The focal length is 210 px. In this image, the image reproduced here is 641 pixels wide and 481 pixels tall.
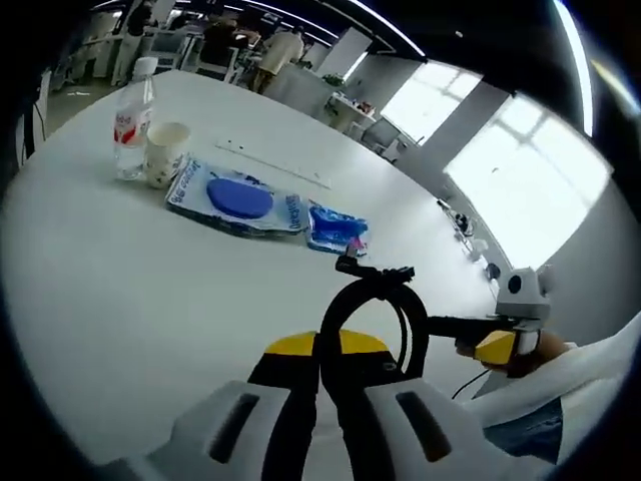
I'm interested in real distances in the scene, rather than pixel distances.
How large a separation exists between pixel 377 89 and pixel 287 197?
5.328 m

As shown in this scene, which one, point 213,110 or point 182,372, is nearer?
point 182,372

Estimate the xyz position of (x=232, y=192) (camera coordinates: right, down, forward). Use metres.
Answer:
(-0.143, -0.069, 0.292)

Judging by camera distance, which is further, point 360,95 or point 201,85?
point 360,95

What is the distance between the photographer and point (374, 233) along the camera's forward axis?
0.484m

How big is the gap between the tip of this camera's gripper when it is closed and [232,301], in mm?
134

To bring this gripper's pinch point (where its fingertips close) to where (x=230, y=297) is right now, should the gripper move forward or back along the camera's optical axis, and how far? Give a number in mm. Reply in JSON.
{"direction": "forward", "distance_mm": 87}

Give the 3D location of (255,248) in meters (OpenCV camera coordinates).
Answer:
(-0.097, 0.013, 0.274)

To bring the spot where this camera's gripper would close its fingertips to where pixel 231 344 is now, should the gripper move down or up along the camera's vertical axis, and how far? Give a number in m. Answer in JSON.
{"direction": "down", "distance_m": 0.056}

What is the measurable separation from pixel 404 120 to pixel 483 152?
1792 millimetres

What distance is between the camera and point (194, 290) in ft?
0.621

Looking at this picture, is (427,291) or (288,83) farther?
(288,83)

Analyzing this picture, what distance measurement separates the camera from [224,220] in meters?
0.256

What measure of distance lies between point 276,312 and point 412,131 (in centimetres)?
373.5

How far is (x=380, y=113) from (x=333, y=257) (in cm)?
456.7

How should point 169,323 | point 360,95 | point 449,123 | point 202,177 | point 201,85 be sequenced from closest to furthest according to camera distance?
1. point 169,323
2. point 202,177
3. point 201,85
4. point 449,123
5. point 360,95

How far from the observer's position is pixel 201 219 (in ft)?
0.810

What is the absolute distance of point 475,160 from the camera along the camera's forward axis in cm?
205.3

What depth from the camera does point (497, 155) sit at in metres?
1.779

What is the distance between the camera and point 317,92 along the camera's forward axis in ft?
4.325

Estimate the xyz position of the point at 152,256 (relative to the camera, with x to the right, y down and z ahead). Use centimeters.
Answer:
(-19.6, 2.0, 17.6)

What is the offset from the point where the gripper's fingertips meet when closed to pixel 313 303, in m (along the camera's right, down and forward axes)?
(-0.015, 0.035, 0.147)

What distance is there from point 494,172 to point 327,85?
2061 mm

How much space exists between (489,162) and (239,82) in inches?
131.28

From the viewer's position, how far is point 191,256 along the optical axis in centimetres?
20.9

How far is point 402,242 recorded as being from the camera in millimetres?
549

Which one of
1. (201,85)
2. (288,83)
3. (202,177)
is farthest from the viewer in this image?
(288,83)
